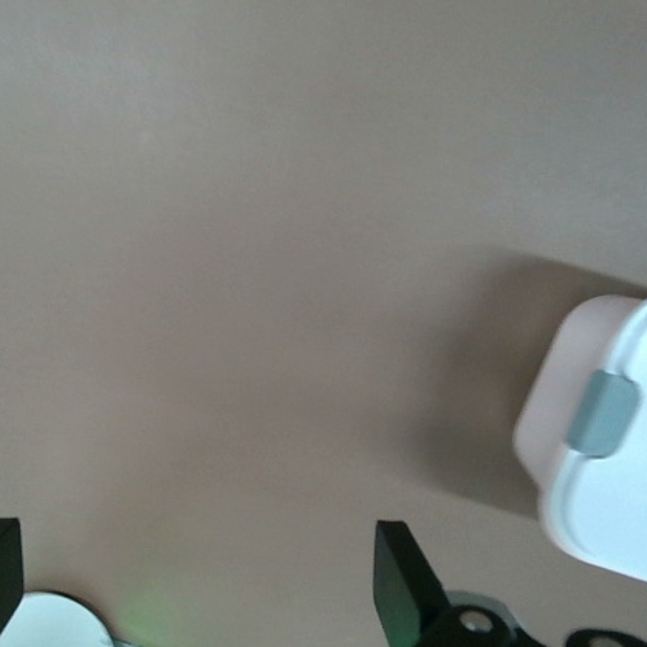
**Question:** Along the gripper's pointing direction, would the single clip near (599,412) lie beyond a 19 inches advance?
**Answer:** no

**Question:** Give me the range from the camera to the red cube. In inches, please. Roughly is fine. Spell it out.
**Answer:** not found

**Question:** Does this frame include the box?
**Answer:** yes

